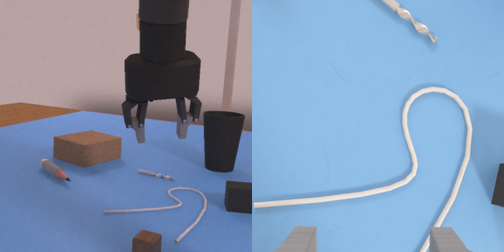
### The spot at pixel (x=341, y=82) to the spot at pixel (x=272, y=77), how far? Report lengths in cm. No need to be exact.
5 cm

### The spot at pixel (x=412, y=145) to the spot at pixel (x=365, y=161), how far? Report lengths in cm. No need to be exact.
4 cm

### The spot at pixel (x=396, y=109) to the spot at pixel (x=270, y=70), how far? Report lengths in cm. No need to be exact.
10 cm

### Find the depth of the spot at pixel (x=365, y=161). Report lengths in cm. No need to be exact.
25 cm

